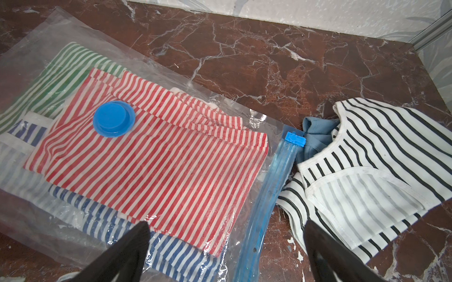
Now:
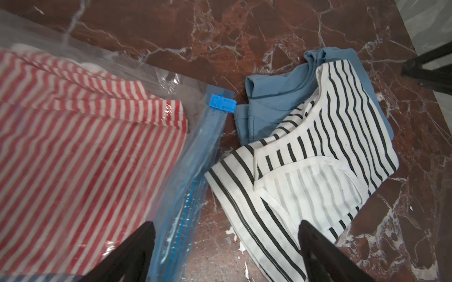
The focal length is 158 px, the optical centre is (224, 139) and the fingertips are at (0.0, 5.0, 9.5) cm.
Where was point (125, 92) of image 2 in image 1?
[230, 123]
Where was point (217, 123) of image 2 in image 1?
[291, 152]
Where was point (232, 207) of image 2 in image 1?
[295, 212]
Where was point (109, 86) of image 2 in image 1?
[222, 118]
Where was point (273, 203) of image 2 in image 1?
[321, 208]
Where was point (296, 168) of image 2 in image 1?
[336, 178]
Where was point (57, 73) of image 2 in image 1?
[193, 107]
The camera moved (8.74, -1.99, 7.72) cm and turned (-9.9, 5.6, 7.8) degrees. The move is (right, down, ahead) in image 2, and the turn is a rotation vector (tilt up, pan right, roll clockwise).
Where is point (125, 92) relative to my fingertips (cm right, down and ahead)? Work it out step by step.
Match in image 1: (230, 123)
Lens distortion: small
Corrected for the turn = (230, 123) rotated by (9.9, -5.6, -7.8) degrees = (210, 95)
Disparity in x = 210 − 125 = 85 px
Pixels from centre = 210 − 224 = -14 px
Depth = (focal length × move right − pixels from centre × move ahead) / disparity = (158 × 8.74 − (-14) × 7.72) / 85 = (1380.92 − (-108.08)) / 85 = 1489 / 85 = 17.5 cm
Right of the camera ≈ -11.0 cm
Down from the camera ≈ -4.9 cm
From the fingertips = (right, down, depth) − fingertips = (-11.0, -4.9, 17.5) − (0.0, 5.0, 9.5) = (-11.0, -9.9, 8.0) cm
Between the fingers? no
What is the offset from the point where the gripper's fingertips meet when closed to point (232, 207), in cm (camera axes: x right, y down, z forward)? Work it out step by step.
Match in image 1: (295, 212)
Lens distortion: small
Corrected for the turn = (295, 212) rotated by (9.9, -5.6, -7.8) degrees = (280, 171)
Disparity in x = 280 − 232 = 48 px
Pixels from centre = 280 − 224 = 56 px
Depth = (focal length × move right − pixels from centre × move ahead) / disparity = (158 × 8.74 − 56 × 7.72) / 48 = (1380.92 − 432.32) / 48 = 948.6 / 48 = 19.8 cm
Right of the camera ≈ 0.9 cm
Down from the camera ≈ 7.9 cm
From the fingertips = (right, down, depth) − fingertips = (0.9, 7.9, 19.8) − (0.0, 5.0, 9.5) = (0.9, 2.9, 10.3) cm
Between the fingers? no
